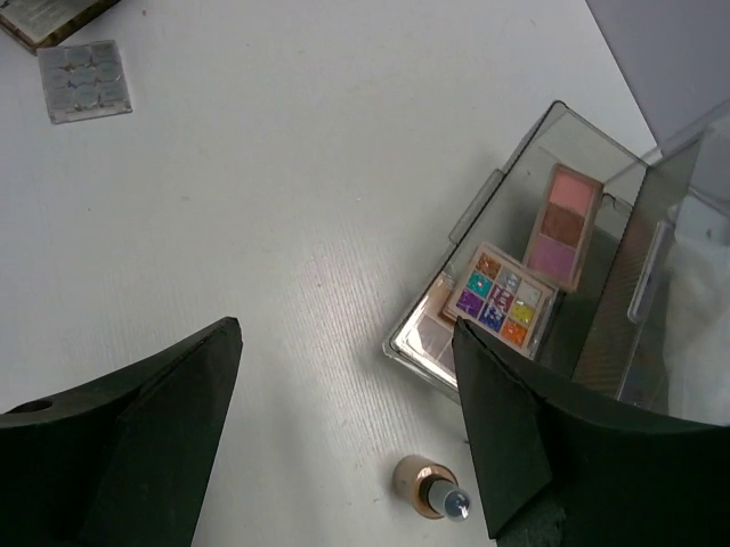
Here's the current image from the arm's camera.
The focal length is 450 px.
For the log: distance between pixel <120, 452> and pixel <300, 524> in centimetres?
30.3
Given pixel <21, 225> and pixel <497, 347>, return the one farther from the camera.
pixel <21, 225>
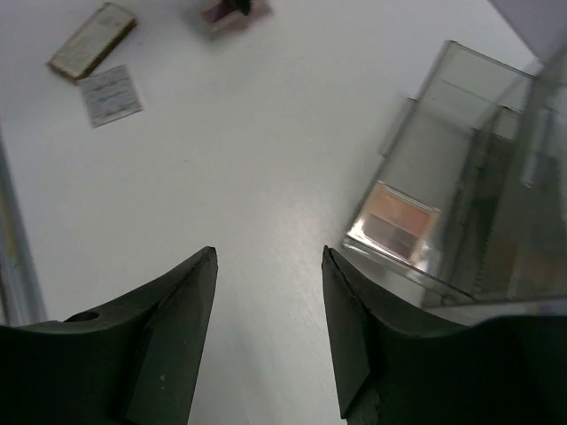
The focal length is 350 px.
For the log: distance between pixel <506, 178> and pixel <166, 227> in centimetres?
34.9
Given pixel <346, 29> and pixel <166, 227>, return the one farther from the camera.
pixel <346, 29>
